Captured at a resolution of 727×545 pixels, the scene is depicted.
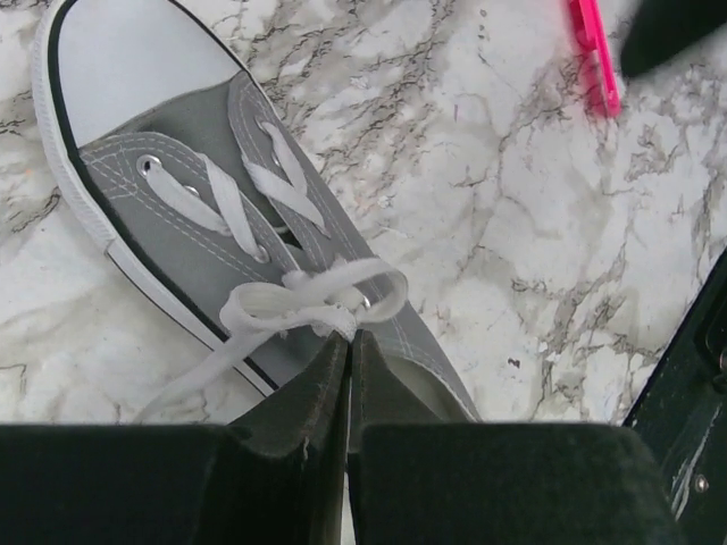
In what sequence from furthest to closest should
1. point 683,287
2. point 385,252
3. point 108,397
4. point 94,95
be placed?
1. point 683,287
2. point 385,252
3. point 108,397
4. point 94,95

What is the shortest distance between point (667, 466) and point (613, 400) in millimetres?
69

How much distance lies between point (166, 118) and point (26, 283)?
0.273 ft

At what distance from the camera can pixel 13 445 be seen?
33 millimetres

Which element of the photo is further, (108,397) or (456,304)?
(456,304)

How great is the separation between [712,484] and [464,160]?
303 mm

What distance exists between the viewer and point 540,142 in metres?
0.33

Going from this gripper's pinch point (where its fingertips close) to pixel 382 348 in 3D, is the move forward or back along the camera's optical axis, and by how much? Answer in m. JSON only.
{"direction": "forward", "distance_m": 0.029}

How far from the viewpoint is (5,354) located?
0.595 feet

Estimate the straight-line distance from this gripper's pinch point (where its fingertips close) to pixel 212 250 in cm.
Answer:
6.8

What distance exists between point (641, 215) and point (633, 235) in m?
0.02

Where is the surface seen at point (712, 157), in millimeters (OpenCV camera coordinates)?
(318, -105, 437)

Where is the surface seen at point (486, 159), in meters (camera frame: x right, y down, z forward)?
(0.077, -0.071, 0.307)

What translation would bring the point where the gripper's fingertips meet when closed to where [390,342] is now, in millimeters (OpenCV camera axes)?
(13, 5, 31)

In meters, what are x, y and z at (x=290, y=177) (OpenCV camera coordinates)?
(-0.027, -0.036, 0.186)

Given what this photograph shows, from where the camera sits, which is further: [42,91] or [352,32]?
[352,32]

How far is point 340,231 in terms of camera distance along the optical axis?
0.637 ft

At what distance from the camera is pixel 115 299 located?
201 millimetres

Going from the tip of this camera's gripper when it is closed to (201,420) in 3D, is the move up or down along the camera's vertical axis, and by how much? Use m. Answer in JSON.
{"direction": "down", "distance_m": 0.042}

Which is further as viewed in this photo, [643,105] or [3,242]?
[643,105]

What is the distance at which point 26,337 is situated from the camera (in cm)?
18.5

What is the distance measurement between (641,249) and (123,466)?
40.3 centimetres

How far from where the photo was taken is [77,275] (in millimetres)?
196

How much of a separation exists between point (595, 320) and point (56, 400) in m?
0.31

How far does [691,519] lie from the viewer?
33.3 centimetres

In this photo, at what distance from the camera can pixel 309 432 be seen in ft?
0.24

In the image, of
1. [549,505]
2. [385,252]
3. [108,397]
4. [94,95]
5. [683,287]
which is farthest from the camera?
[683,287]
